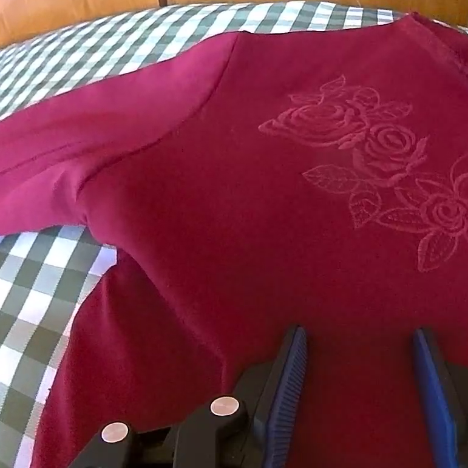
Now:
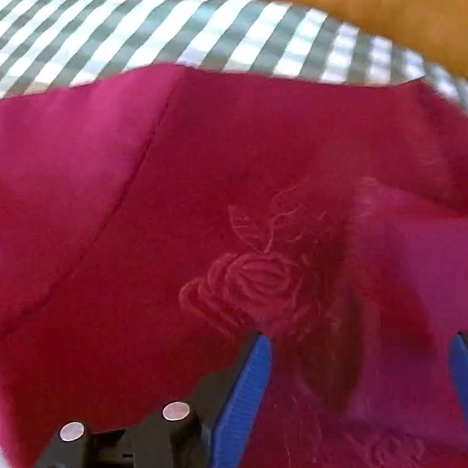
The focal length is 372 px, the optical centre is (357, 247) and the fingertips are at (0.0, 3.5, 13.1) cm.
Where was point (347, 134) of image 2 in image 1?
[369, 50]
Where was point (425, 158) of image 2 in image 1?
[437, 57]
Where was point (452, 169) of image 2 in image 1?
[461, 61]
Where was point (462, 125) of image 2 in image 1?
[461, 36]
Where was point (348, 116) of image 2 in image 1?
[367, 41]
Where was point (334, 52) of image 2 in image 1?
[348, 18]
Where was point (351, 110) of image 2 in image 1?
[368, 38]
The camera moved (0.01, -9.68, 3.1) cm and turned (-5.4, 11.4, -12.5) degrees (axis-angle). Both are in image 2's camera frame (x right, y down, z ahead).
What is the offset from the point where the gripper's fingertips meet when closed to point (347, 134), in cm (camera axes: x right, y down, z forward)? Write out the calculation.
Match in image 1: (369, 50)
Lens distortion: too large to triangulate
Depth by eye: about 18.0 cm
Right of the camera = (x - centre x) * depth / focal length = (347 - 357) * 18.0 / 372 = -0.5 cm
Down from the camera = (y - centre y) * depth / focal length = (134 - 247) * 18.0 / 372 = -5.5 cm
Offset = (right, down, depth) - fingertips = (-0.5, -5.5, 18.0) - (0.0, 3.5, 13.1) = (-0.5, -9.0, 4.9) cm
Between the fingers? no
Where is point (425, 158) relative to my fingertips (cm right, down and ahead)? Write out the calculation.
Match in image 1: (437, 57)
Lens distortion: too large to triangulate
Depth by eye: about 18.7 cm
Right of the camera: about 3.6 cm
Down from the camera: about -4.6 cm
Offset = (right, down, depth) - fingertips = (3.6, -4.6, 18.7) - (0.0, 3.5, 13.1) = (3.6, -8.1, 5.6) cm
Between the fingers? no
